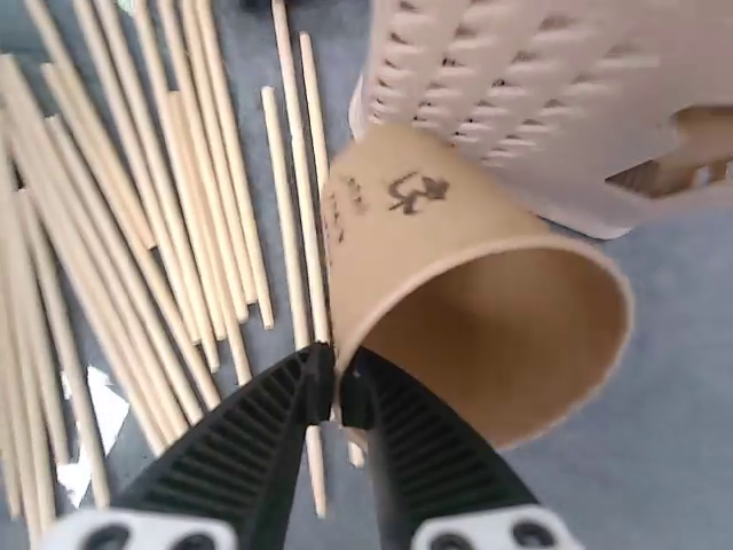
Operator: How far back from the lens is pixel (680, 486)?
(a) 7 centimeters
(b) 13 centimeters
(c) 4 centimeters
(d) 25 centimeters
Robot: d
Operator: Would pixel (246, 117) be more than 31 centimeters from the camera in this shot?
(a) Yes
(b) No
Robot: b
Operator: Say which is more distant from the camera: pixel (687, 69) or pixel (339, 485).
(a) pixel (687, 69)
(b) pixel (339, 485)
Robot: b
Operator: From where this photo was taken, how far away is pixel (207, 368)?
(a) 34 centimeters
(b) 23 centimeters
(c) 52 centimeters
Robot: b
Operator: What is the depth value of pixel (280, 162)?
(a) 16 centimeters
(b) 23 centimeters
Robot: b
